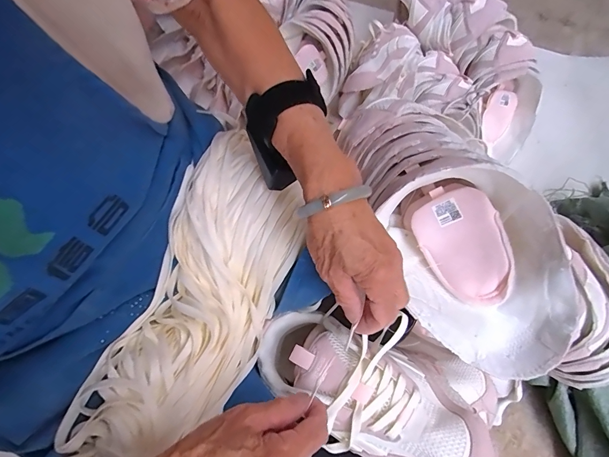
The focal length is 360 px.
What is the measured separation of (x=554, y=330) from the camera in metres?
0.31

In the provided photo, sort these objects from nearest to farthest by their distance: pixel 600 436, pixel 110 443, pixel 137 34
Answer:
pixel 137 34 → pixel 110 443 → pixel 600 436

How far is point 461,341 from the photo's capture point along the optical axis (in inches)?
12.85

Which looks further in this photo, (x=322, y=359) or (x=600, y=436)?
(x=600, y=436)

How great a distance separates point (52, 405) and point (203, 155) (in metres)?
0.25

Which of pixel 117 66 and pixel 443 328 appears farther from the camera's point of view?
pixel 443 328

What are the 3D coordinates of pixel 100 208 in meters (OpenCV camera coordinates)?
(-0.151, -0.015, 0.284)

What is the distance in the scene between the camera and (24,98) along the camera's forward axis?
0.21 metres

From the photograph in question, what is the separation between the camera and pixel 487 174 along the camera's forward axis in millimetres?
329

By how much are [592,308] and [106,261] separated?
1.851ft

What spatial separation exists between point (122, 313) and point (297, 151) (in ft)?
0.71

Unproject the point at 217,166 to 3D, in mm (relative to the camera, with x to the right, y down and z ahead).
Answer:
(-85, -62, 367)

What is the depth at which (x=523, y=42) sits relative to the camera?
67.3 centimetres

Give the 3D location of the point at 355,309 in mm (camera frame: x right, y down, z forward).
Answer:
(44, 68, 296)

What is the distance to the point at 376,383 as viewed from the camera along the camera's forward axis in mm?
324

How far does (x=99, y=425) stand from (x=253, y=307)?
0.501ft

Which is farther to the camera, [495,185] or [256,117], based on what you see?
[495,185]

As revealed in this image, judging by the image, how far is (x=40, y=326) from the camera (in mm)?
297

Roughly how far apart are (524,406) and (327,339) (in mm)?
564

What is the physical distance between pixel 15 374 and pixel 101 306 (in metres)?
0.08

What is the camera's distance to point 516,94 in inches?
28.72

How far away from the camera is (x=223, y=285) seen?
0.35 meters

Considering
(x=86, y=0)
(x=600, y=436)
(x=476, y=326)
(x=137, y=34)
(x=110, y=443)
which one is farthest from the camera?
(x=600, y=436)
